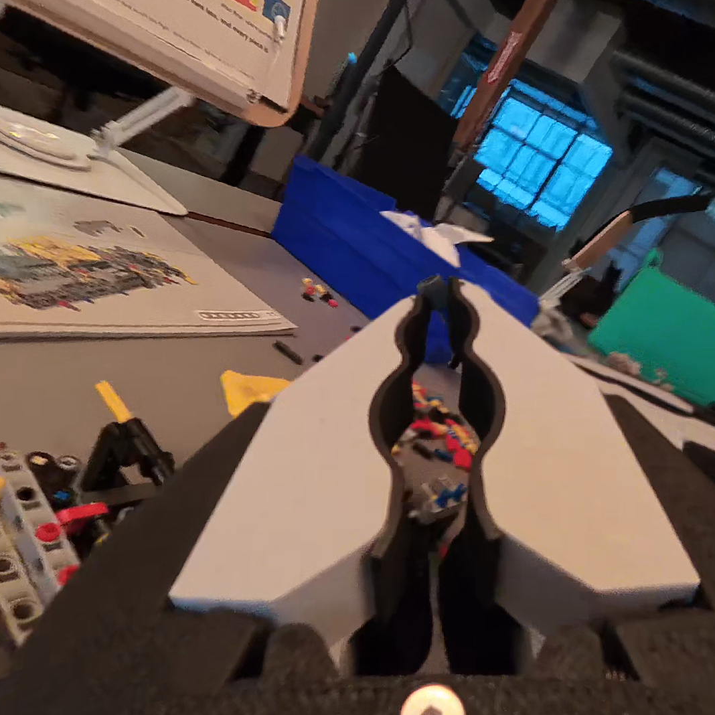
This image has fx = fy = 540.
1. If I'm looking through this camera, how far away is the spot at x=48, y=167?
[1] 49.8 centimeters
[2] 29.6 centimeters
[1]
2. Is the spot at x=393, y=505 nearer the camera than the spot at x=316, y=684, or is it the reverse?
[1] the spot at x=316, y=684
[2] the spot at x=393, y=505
[1]
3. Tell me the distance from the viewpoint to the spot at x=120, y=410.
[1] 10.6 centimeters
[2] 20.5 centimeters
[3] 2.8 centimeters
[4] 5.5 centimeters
[2]
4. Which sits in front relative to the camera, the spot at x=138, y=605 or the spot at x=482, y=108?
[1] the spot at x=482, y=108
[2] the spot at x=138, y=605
[2]
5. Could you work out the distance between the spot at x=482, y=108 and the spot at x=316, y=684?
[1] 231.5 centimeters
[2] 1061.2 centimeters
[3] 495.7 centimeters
[3]
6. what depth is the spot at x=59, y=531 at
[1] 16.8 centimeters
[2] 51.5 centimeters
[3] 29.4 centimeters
[1]
